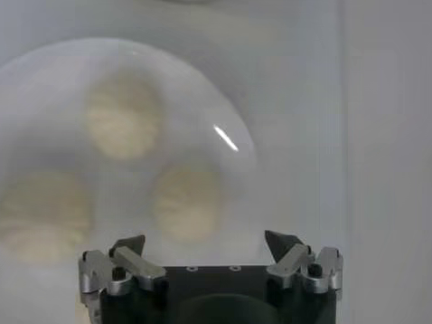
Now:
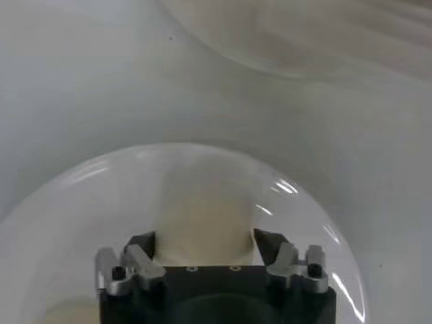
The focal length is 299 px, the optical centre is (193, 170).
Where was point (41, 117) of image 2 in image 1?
out of view
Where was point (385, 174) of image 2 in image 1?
[240, 74]
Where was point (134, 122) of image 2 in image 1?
[57, 40]
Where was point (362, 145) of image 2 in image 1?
[222, 55]
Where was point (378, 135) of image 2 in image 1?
[231, 48]
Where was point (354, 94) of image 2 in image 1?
[211, 21]
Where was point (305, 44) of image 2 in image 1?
out of view
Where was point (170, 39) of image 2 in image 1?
out of view
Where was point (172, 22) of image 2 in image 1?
out of view
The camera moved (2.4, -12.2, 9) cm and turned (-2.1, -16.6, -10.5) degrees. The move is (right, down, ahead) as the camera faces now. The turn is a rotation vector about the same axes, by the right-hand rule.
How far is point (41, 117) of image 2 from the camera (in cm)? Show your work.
In image 1: out of view, so can't triangulate
Depth ~ 21.8 cm
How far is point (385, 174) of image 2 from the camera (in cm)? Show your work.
In image 1: (240, 74)
Lens distortion: small
Without the rotation = (240, 74) rotated by (2.1, 16.6, 10.5) degrees = (357, 71)
Disparity in y = 71 - 174 = -103 px
Pixels from centre = 71 - 170 = -99 px
Depth = (focal length * move down - pixels from centre * move ahead) / disparity = (299 * (-12.2) - (-99) * 9) / (-103) = (-3647.8 - (-891)) / (-103) = -2756.8 / (-103) = 26.8 cm
